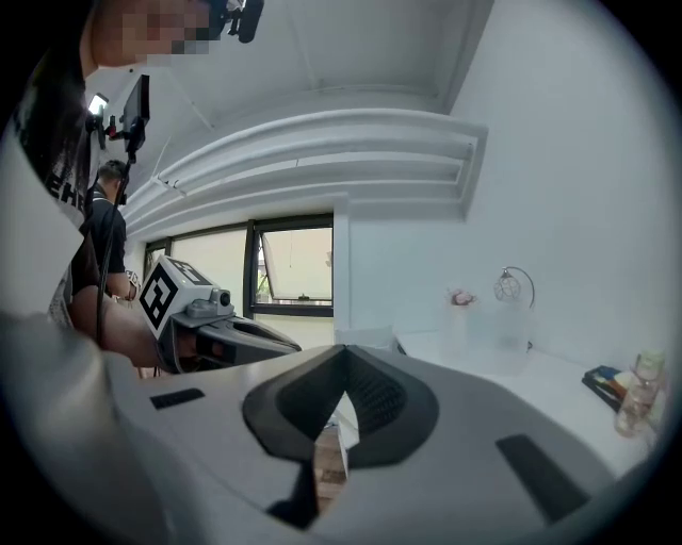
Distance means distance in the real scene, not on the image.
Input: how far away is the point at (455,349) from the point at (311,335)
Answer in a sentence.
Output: The distance is about 1133mm.
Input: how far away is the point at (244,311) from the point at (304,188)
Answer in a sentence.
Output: The distance is about 1264mm.
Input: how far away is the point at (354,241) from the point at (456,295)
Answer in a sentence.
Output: The distance is about 744mm.
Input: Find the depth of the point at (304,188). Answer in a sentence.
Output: It's 1199mm away.
